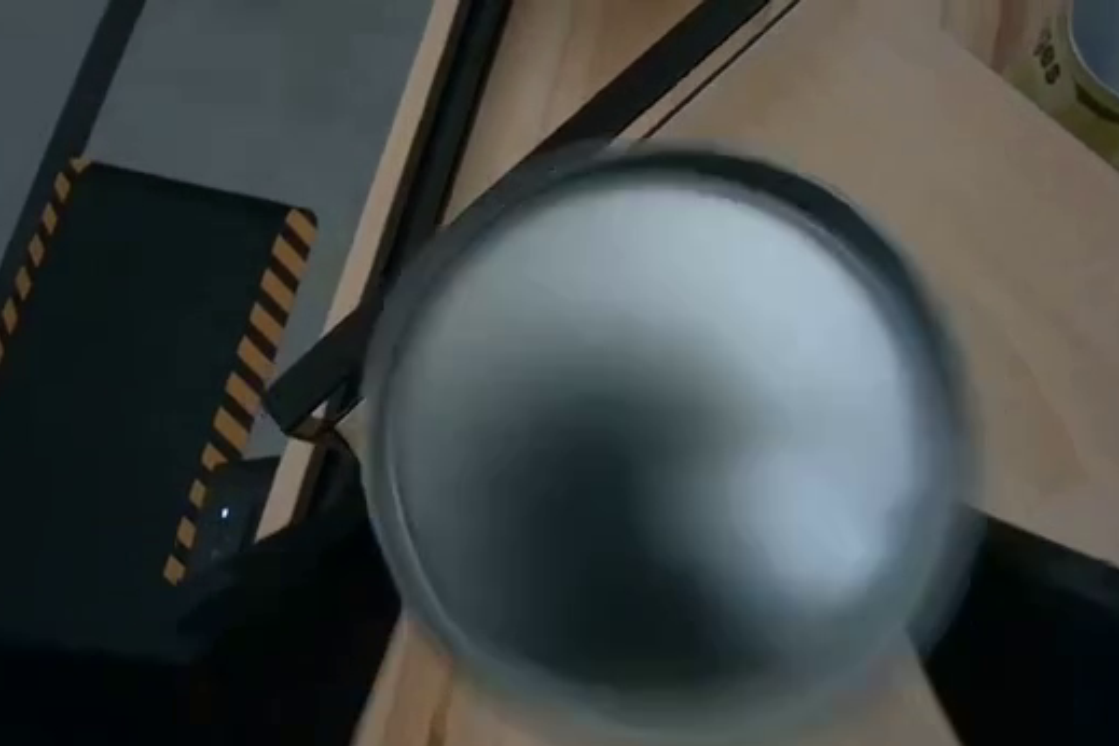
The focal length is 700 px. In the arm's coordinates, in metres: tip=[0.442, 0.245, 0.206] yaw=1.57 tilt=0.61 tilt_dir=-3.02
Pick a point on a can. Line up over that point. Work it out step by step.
Can: at (669, 432)
Spot straight below the gripper: (660, 516)
Offset right in the picture ≈ 0.001 m
Offset up in the picture ≈ 0.005 m
Picture right, in the arm's axes = (cos(yaw), sin(yaw)) = (cos(1.57), sin(1.57)) = (0.001, 1.000)
Picture up, in the arm's axes = (-sin(yaw), cos(yaw)) = (-1.000, 0.001)
Move = offset right × picture right + offset up × picture up = 0.001 × (0.001, 1.000) + 0.005 × (-1.000, 0.001) = (-0.005, 0.001) m
New position = tip + move = (0.442, 0.245) + (-0.005, 0.001) = (0.437, 0.246) m
Distance to move = √((-0.005)² + 0.001²) = 0.005 m
Lined up before moving (within 0.02 m)? 0.005 < 0.02, so yes
